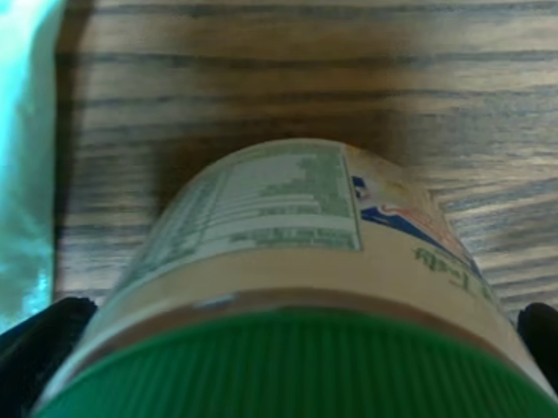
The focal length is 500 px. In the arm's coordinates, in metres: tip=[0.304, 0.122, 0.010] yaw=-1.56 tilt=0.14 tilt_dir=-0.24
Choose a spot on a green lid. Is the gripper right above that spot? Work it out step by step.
Green lid: pixel (288, 362)
Where the gripper would land: (305, 273)
Error right in the image ≈ -0.003 m
Error up in the image ≈ 0.025 m (measured in the arm's xy plane; from this camera angle, the point appears below the landing spot)
Image right, in the arm's axes = (cos(yaw), sin(yaw)) = (cos(-1.56), sin(-1.56)) = (0.011, -1.000)
Image up, in the arm's axes = (-sin(yaw), cos(yaw)) = (1.000, 0.011)
Move = error right × image right + error up × image up = -0.003 × (0.011, -1.000) + 0.025 × (1.000, 0.011) = (0.025, 0.003) m
Target = tip + move = (0.304, 0.122) + (0.025, 0.003) = (0.329, 0.125) m
Distance to move = √(0.025² + 0.003²) = 0.025 m
Lined up (within 0.02 m)? 0.025 ≥ 0.02, so no
